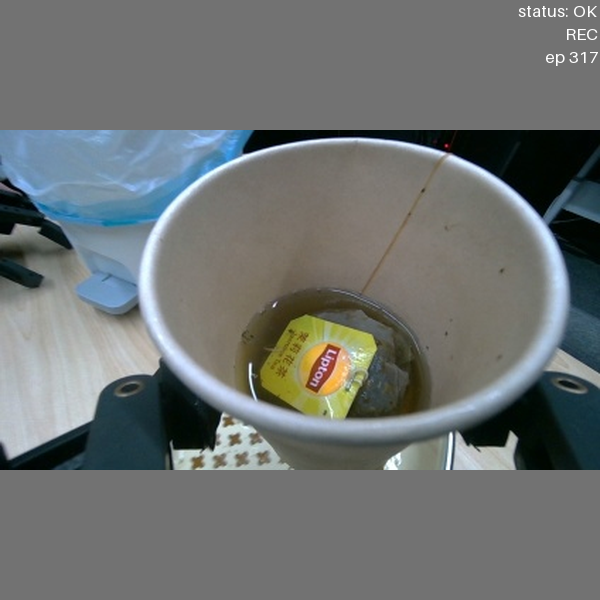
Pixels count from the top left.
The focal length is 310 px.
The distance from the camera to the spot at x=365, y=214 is eleven centimetres.
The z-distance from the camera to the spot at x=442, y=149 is one hundred eighty-seven centimetres.
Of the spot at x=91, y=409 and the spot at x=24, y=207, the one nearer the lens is the spot at x=91, y=409.
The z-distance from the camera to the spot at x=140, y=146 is twenty-two centimetres.
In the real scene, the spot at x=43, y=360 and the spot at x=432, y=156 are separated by thirty-eight centimetres, point to point.
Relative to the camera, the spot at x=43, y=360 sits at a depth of thirty centimetres.
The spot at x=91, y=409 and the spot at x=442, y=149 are two hundred seventeen centimetres apart.
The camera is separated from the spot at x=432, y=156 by nine centimetres.
